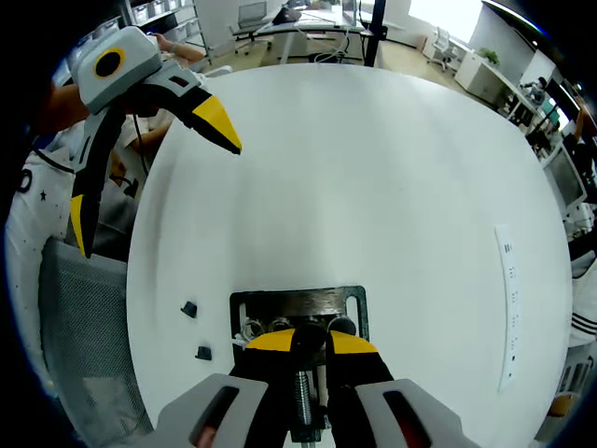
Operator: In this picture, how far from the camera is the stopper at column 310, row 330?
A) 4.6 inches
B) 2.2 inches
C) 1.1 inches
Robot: A) 4.6 inches
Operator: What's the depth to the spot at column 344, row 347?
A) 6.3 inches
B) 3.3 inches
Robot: B) 3.3 inches
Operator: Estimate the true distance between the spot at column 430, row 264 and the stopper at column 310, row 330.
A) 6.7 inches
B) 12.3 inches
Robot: A) 6.7 inches
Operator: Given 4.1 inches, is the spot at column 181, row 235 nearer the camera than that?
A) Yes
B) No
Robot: B) No
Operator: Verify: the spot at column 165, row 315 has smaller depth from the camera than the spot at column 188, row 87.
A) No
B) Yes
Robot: A) No
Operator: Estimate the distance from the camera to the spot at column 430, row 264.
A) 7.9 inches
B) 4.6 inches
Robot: A) 7.9 inches
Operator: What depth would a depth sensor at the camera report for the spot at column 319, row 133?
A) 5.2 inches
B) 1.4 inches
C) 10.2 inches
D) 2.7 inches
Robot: C) 10.2 inches
